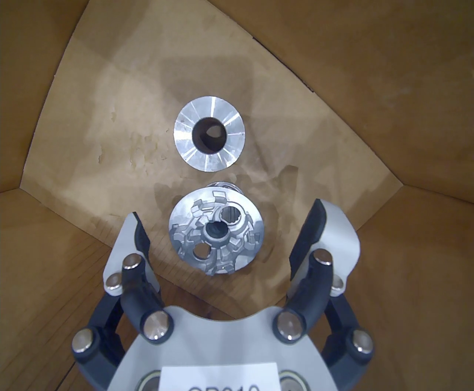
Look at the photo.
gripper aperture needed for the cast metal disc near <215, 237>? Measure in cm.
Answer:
5.4 cm.
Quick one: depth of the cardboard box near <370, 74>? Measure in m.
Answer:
0.073 m.
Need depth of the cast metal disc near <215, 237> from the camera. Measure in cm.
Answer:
10.5 cm.
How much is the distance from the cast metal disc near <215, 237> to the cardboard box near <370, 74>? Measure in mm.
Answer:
112 mm.
